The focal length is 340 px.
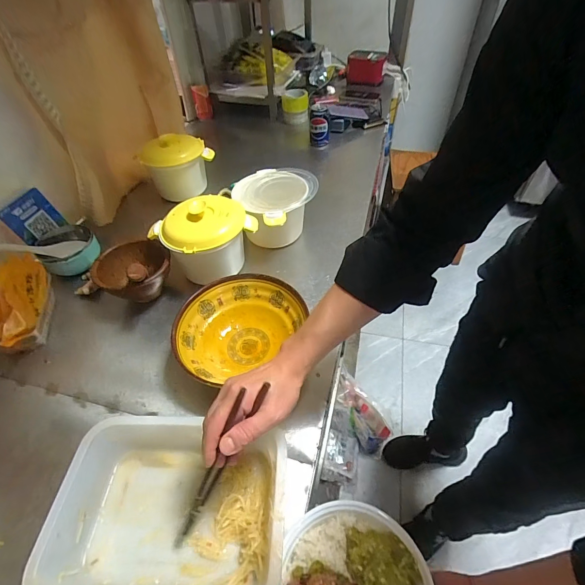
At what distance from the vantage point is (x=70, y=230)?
83.5 cm

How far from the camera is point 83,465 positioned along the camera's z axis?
46.2 cm

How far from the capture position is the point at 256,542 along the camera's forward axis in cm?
40.8

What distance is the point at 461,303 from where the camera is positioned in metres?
1.582

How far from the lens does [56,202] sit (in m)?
0.948

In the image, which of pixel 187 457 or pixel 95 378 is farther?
pixel 95 378

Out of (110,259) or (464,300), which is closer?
(110,259)

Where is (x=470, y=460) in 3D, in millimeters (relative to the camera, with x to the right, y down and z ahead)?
(614, 579, 1156)

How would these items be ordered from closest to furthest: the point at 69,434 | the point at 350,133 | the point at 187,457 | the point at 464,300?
the point at 187,457
the point at 69,434
the point at 350,133
the point at 464,300

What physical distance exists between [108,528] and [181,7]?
150.5cm

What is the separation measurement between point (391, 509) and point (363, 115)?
4.558ft

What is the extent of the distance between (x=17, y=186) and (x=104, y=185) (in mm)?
216

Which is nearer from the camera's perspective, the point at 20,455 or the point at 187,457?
the point at 187,457

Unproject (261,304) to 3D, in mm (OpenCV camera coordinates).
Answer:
(-60, 24, 645)

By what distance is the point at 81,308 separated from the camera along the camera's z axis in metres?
0.704

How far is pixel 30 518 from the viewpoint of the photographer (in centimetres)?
49.8

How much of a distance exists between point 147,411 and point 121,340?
15.9cm

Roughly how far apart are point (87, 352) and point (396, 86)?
1.757m

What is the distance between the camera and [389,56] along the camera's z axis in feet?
5.096

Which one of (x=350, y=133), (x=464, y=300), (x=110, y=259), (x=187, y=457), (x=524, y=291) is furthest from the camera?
(x=464, y=300)

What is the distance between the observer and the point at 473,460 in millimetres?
1154

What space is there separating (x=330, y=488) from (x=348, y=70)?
1.749m

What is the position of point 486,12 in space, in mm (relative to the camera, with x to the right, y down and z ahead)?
(961, -1383, 1660)
